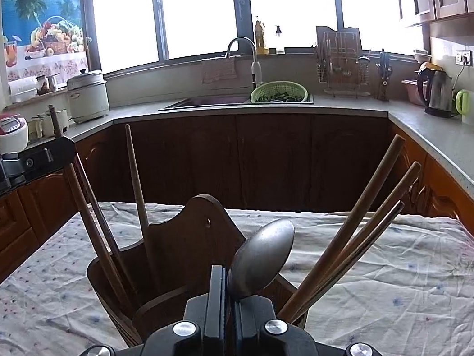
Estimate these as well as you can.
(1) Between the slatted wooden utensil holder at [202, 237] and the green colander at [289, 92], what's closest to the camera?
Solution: The slatted wooden utensil holder is closer.
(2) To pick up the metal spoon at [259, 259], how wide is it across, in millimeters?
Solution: Just about 18 mm.
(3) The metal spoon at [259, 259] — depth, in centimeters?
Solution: Estimated at 10.2 cm.
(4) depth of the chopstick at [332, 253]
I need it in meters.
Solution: 0.107 m or so.
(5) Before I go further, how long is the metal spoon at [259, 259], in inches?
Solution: It comes to about 1.5 in.
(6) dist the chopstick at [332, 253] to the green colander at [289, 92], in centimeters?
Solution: approx 147.2 cm
